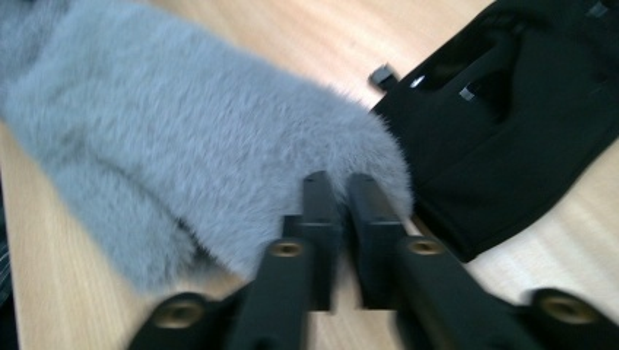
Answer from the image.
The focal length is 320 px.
### how about the spot at (164,140), is it farther than 40 cm from the camera
Options: Yes | No
No

### Any idea how far the spot at (104,324) is from the mitten located at (181,139)?
Options: 9.7 cm | 4.5 cm | 2.1 cm | 21.0 cm
9.7 cm

### Please give distance of the spot at (183,242) from the spot at (164,140).
Options: 3.2 cm | 4.9 cm
4.9 cm

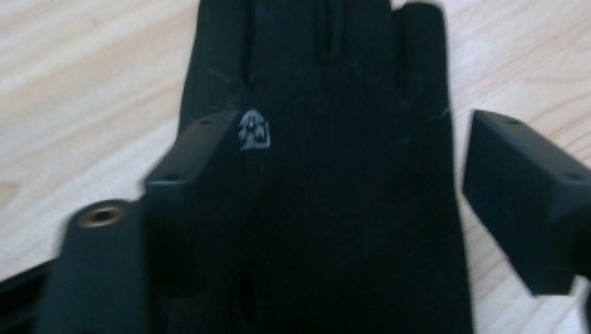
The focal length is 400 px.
### how about the small white logo located at (256,131), is it farther than 20 cm from the camera
Options: Yes | No
No

### Any idea how far the spot at (355,57) is from the small white logo located at (256,131)?
Options: 4.0 cm | 5.8 cm
4.0 cm

### Please give distance of the spot at (114,188) from the spot at (375,318).
Options: 21.5 cm | 9.9 cm
9.9 cm

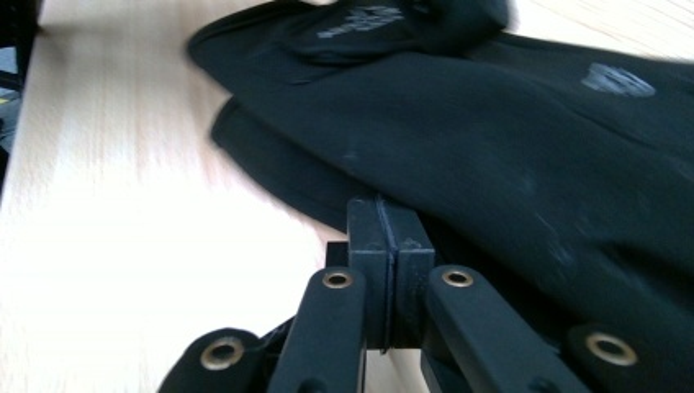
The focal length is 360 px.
### how about the spot at (496,311), is it farther than 10 cm from the camera
Options: No | Yes
No

### Any idea how far the spot at (135,194) is from the spot at (131,215)?
1.0 cm

### Please give distance of the spot at (496,311) from the spot at (46,233).
Options: 16.0 cm | 9.8 cm
16.0 cm

